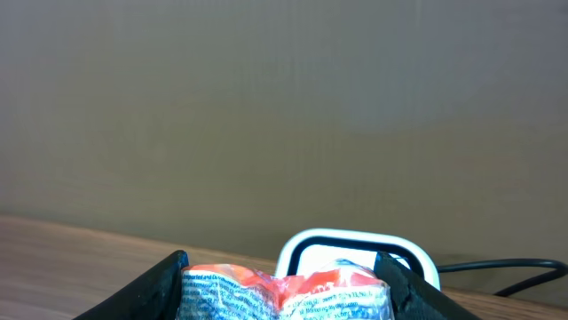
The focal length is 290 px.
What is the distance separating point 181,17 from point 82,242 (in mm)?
306

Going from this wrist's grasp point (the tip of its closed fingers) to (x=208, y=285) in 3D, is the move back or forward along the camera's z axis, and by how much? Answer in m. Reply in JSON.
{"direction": "back", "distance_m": 0.018}

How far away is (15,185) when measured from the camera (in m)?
0.42

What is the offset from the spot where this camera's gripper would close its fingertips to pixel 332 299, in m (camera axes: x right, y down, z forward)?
(0.014, 0.003, -0.018)

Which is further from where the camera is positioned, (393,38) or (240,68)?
(240,68)

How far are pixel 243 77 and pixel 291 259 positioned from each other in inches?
5.69

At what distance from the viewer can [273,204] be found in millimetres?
278

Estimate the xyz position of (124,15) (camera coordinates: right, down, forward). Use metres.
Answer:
(-0.134, -0.123, 0.244)

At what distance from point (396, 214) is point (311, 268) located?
0.343ft

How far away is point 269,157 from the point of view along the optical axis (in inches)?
10.19

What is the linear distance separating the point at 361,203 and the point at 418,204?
0.145ft

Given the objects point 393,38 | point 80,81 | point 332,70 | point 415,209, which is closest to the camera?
point 393,38

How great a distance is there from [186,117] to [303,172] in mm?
121

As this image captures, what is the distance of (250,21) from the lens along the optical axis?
0.21 m

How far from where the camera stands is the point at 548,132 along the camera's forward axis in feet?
0.59

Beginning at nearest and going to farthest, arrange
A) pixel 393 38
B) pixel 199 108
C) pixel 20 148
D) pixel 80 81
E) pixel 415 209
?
pixel 393 38
pixel 415 209
pixel 199 108
pixel 80 81
pixel 20 148

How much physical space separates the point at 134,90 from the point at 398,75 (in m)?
0.24

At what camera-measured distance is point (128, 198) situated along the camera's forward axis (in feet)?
1.14

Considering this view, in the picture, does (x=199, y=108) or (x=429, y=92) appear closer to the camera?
(x=429, y=92)

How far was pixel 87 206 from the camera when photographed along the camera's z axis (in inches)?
14.99

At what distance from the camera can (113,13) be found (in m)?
0.25

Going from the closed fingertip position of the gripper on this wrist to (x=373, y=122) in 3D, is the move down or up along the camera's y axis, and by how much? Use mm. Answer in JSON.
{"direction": "up", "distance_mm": 63}

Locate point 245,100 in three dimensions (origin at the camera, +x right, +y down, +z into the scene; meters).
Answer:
(-0.030, -0.050, 0.242)

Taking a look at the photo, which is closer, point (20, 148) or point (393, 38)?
point (393, 38)

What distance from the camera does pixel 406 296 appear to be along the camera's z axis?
7.0 cm

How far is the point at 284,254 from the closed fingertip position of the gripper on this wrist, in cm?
9.0

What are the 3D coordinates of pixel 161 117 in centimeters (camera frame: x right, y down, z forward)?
(-11.6, -4.1, 28.0)
